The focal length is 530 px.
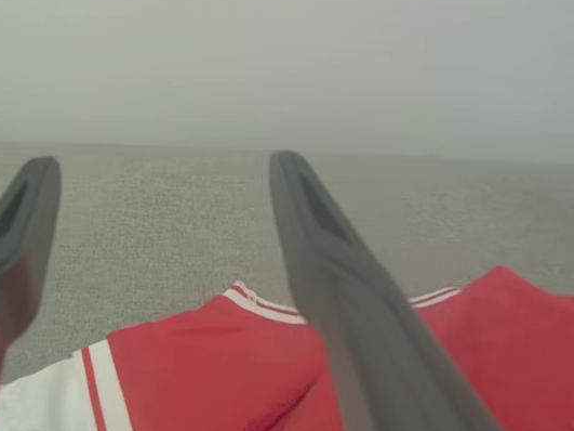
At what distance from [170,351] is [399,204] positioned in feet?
0.771

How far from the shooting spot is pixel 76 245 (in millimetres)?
325

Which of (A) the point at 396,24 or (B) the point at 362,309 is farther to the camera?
(A) the point at 396,24

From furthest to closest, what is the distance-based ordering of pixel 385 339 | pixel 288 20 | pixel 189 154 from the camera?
pixel 288 20 → pixel 189 154 → pixel 385 339

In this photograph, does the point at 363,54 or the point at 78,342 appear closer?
the point at 78,342

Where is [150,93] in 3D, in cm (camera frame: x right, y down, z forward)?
(-15.9, -14.2, 59.7)

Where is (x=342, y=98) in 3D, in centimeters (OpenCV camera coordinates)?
(6.7, -14.4, 66.0)

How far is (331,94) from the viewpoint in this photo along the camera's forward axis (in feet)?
2.147

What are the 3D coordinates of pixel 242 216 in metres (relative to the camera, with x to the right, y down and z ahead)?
(-0.033, 0.000, 0.386)

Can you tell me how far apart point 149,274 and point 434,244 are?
19.9 centimetres

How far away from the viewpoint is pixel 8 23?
511mm

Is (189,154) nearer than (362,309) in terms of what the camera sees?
No

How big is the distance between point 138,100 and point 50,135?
4.67 inches

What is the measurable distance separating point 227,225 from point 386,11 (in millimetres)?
371

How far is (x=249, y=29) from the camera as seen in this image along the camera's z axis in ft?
1.903

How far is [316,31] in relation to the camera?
0.601m

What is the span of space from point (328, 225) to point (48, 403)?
0.682ft

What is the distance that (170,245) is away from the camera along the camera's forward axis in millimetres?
343

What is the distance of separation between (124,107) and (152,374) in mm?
419

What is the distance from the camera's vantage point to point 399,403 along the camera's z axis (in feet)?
0.221

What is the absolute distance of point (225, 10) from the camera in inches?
22.03

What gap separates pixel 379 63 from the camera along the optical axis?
2.114 ft

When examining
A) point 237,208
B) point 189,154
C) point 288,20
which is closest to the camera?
point 237,208
